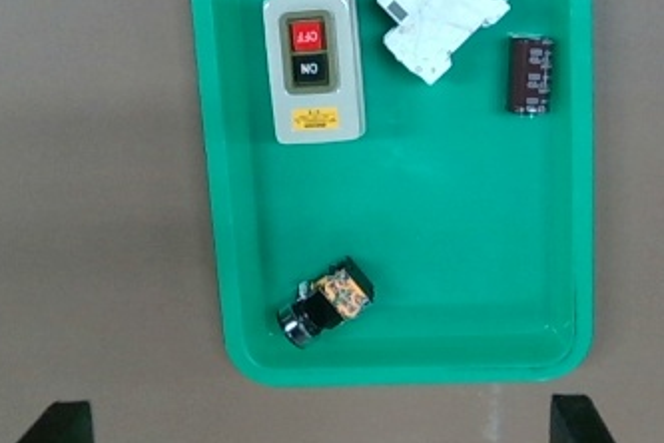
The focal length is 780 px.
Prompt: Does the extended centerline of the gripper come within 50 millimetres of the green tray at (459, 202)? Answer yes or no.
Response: no

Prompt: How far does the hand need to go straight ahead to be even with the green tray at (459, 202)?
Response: approximately 39 centimetres

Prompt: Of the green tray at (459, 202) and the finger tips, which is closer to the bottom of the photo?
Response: the finger tips

